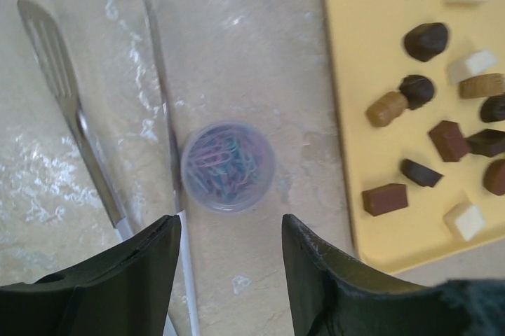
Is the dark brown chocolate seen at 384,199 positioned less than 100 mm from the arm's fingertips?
No.

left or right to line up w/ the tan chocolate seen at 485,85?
Right.

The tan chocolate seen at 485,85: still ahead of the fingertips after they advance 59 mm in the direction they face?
Yes.

